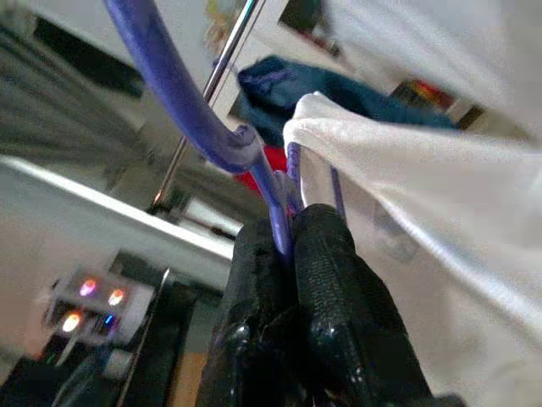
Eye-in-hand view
What is the distance between the camera and pixel x=334, y=281?
[a] 92 mm [b] 137 mm [c] 61 mm
[c]
Checking: how far is pixel x=317, y=222 from my camera right now?
[a] 77 mm [b] 138 mm
[a]
Would you say pixel x=279, y=217 sits under 100 mm away from the camera?
[a] Yes [b] No
[a]
Camera-to-pixel x=270, y=220 range?
[a] 52 mm [b] 79 mm
[b]
